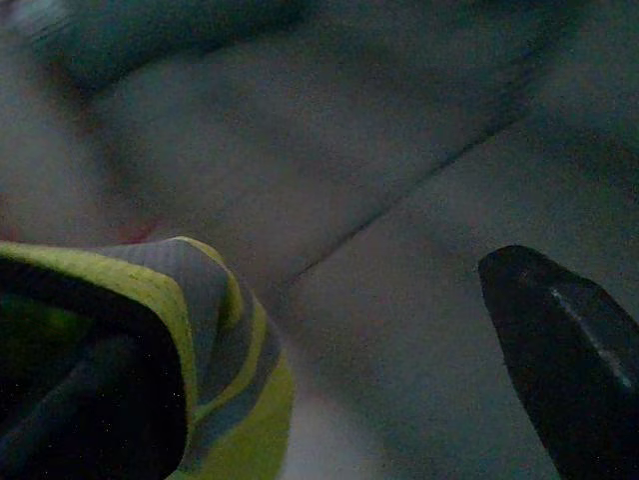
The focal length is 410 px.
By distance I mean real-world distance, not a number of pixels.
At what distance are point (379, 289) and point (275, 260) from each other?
5.06 inches

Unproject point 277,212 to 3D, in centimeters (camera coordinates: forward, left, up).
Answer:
(49.4, 5.3, 2.8)

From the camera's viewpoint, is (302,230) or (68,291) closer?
(68,291)

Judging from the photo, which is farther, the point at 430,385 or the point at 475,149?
the point at 475,149

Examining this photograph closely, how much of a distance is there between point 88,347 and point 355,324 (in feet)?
1.184

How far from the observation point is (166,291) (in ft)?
0.258

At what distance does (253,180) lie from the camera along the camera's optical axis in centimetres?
52.6

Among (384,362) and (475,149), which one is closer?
(384,362)

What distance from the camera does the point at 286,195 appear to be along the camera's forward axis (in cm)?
50.4

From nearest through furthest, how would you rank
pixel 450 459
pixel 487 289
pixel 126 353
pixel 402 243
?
pixel 126 353 < pixel 487 289 < pixel 450 459 < pixel 402 243

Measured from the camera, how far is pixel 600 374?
0.059 m

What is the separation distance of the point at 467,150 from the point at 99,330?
1.913ft

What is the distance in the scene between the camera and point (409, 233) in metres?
0.474

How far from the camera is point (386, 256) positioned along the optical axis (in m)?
0.450

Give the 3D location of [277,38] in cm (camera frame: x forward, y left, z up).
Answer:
(78.0, 8.4, 38.5)

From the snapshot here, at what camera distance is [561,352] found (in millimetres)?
67

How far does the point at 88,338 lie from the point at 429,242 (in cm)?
43.4

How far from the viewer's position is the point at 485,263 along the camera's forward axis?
97mm

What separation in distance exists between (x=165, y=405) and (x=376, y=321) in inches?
13.66

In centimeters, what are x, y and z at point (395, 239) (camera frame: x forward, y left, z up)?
(46.7, -8.9, -0.5)

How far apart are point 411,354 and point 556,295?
12.99 inches

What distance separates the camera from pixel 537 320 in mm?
74

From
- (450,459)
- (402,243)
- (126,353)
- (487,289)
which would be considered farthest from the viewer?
(402,243)
